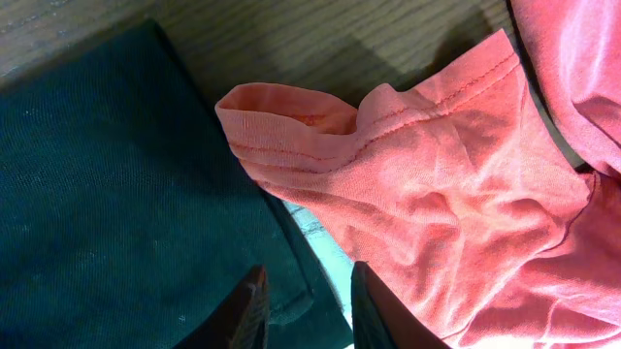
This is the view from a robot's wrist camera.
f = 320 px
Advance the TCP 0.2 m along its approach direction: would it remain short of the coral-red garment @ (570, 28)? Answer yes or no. No
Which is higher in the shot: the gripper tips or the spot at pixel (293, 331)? The gripper tips are higher in the shot.
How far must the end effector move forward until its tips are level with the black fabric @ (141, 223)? The black fabric @ (141, 223) is 34 mm ahead.
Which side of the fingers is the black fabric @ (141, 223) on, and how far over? For the black fabric @ (141, 223): 67 mm left.
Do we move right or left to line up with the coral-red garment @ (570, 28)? I'd say right.
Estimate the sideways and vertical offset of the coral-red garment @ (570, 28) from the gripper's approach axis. Move 122 mm right and 72 mm up.
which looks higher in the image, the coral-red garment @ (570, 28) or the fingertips In the image, the coral-red garment @ (570, 28) appears higher than the fingertips.
